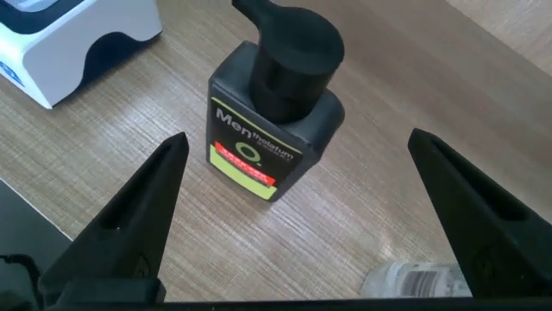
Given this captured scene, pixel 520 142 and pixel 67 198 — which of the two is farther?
pixel 520 142

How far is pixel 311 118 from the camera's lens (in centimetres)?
13.5

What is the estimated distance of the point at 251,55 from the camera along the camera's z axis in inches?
5.47

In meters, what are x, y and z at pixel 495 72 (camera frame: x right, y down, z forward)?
(0.274, -0.101, 0.345)

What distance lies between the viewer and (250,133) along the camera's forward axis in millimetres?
145

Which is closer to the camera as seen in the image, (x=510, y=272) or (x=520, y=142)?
(x=510, y=272)

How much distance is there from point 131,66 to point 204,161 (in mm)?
103

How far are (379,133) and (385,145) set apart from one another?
13 mm

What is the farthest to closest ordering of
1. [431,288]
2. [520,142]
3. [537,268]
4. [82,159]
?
1. [520,142]
2. [82,159]
3. [431,288]
4. [537,268]

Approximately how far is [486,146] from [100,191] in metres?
0.366

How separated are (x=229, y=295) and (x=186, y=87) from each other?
166 millimetres

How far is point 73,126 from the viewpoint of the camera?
0.670 feet

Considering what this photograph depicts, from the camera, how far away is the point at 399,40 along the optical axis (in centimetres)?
32.5

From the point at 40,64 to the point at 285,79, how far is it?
6.48 inches

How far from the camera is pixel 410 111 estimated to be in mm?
291

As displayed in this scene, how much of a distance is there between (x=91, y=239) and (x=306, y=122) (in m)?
0.096

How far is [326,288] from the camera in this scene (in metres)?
0.208

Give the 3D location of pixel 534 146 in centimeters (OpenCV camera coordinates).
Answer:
(29.5, -0.8, 31.7)

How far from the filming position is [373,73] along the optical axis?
29.6 centimetres

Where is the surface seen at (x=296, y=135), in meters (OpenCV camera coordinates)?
(0.010, -0.009, 0.131)

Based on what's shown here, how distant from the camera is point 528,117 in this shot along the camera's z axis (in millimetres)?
331

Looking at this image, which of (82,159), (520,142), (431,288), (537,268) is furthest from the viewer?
(520,142)

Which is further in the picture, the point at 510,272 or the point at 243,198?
the point at 243,198
